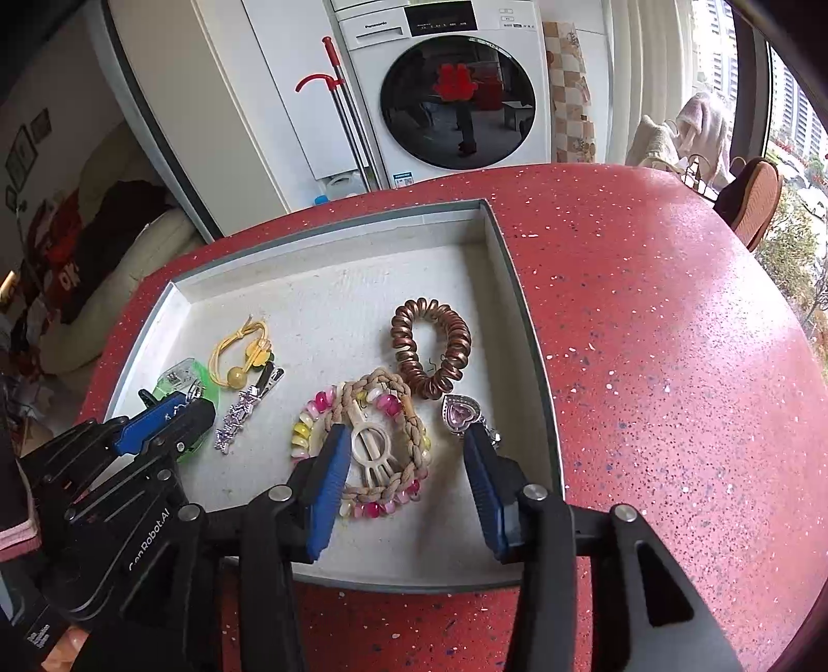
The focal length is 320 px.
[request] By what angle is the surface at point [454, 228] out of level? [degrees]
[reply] 81
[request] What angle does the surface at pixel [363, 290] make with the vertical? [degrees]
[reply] 88
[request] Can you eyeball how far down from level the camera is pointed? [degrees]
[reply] 51
